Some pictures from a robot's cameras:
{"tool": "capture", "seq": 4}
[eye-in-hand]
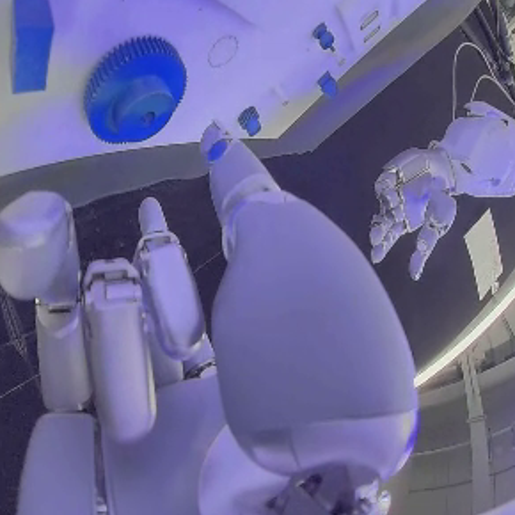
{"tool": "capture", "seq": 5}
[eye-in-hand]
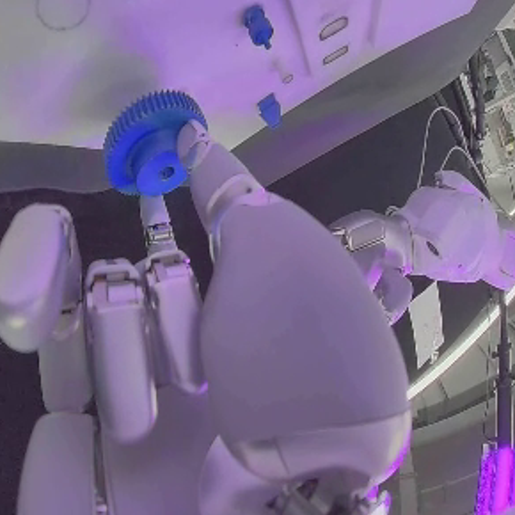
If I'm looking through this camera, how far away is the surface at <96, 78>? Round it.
0.10 meters
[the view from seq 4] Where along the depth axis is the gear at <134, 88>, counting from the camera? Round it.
0.09 meters
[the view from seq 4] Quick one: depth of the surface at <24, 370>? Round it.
0.39 meters
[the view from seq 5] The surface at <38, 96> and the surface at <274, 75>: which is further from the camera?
The surface at <274, 75>
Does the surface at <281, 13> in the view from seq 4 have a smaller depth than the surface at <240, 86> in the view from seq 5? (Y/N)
Y
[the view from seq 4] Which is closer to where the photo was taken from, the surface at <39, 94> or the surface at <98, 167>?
The surface at <39, 94>
